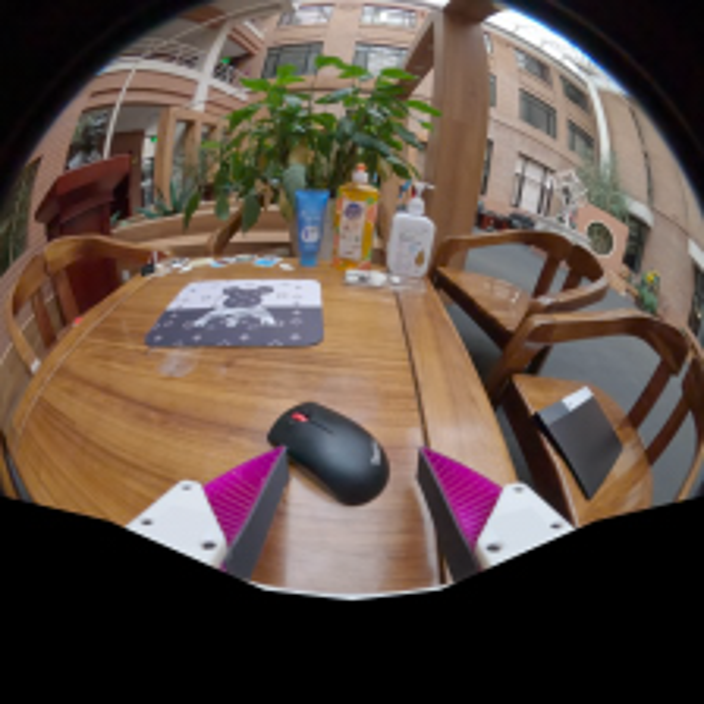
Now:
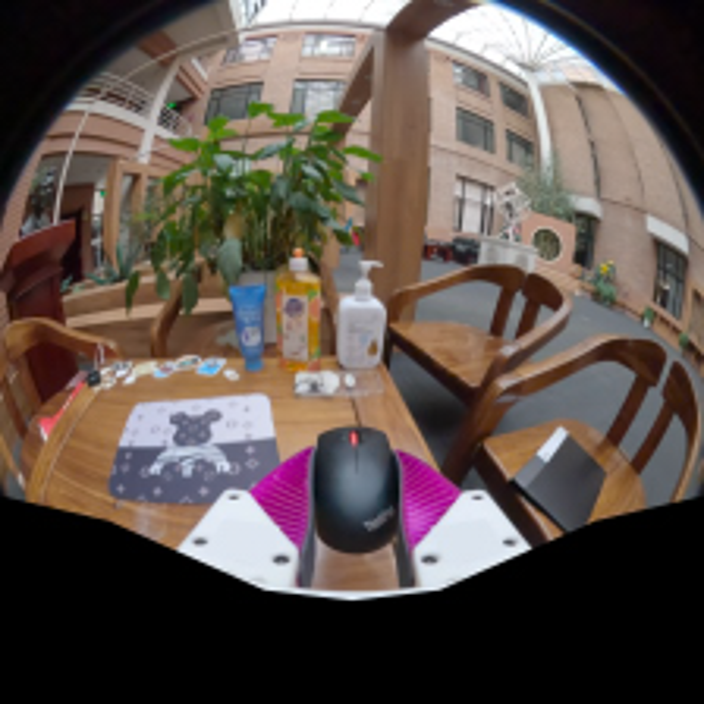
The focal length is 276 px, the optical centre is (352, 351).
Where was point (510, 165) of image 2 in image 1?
[571, 153]
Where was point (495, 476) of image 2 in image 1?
[519, 409]
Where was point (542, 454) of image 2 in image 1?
[566, 402]
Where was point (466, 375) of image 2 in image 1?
[505, 320]
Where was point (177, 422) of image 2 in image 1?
[229, 293]
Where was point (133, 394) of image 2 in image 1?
[187, 277]
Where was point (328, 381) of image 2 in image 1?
[376, 277]
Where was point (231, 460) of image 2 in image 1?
[276, 317]
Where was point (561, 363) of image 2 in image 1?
[592, 319]
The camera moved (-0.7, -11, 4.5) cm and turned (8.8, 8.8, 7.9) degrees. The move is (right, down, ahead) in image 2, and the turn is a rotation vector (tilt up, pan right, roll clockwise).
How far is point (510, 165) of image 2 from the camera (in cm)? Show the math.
In image 1: (571, 153)
Lens distortion: too large to triangulate
Estimated depth: about 560.6 cm
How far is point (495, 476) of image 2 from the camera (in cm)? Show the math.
In image 1: (519, 409)
Lens distortion: too large to triangulate
Estimated depth: about 51.1 cm
